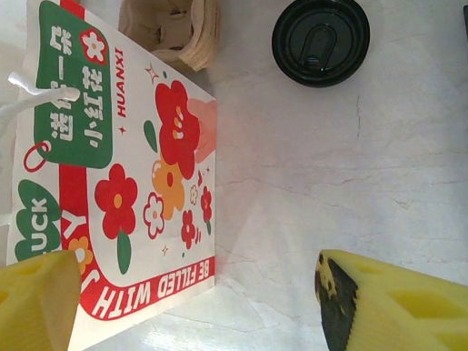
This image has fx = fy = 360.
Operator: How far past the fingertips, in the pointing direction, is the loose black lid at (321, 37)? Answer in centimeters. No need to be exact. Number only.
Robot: 30
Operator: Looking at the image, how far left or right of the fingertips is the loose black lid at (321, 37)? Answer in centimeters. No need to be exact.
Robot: right: 13
